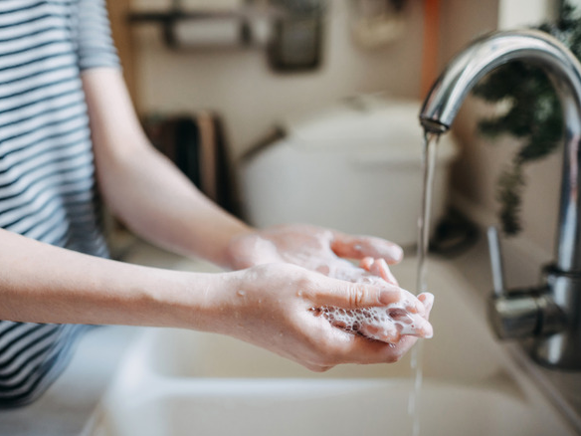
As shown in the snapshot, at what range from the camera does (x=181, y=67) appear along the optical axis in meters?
1.29

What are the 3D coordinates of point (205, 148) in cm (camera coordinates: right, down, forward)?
(-20, -16, 114)

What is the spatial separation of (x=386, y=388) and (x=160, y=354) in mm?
325

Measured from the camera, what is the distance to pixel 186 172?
43.9 inches

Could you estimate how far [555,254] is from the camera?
1.88ft

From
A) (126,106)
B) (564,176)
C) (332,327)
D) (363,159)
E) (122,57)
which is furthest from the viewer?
(122,57)

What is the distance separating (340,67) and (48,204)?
93cm

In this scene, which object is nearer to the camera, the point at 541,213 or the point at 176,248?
the point at 176,248

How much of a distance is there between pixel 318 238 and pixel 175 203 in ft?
0.68

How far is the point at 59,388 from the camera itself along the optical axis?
1.79 feet

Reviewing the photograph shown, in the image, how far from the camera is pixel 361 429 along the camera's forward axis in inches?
23.7

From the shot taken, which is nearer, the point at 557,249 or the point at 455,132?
the point at 557,249

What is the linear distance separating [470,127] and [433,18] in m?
0.36

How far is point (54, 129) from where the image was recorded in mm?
578

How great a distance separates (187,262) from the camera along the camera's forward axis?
3.19 feet

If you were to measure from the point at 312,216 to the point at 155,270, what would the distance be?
621 mm

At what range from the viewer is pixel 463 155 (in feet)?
3.74

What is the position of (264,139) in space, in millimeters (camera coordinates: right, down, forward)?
(-61, -178, 1129)

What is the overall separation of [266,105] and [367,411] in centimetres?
91

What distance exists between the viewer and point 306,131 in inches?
38.0

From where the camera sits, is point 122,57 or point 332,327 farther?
point 122,57

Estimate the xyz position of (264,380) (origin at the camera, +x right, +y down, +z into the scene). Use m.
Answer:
(-0.03, 0.20, 0.61)

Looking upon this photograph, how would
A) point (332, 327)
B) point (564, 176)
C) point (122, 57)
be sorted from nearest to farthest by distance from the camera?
1. point (332, 327)
2. point (564, 176)
3. point (122, 57)
